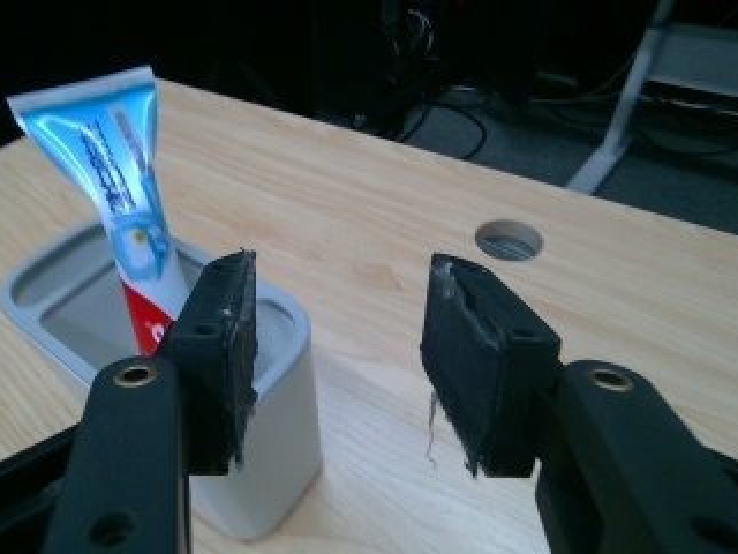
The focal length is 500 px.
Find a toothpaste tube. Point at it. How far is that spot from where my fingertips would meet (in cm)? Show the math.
Where the fingertips would meet: pixel (340, 315), depth ≈ 11.2 cm
Toothpaste tube: pixel (86, 121), depth ≈ 20.7 cm
Forward = object depth - fingertip depth = 20.7 - 11.2 = 9.5 cm
Right of the fingertips ≈ -9.8 cm
Down from the fingertips ≈ -7.4 cm
Straight-line distance = √(forward² + right² + down²) = √(9.5² + (-9.8)² + (-7.4)²) = 15.5 cm
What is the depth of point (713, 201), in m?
1.399
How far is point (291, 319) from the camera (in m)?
0.206
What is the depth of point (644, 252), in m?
0.363
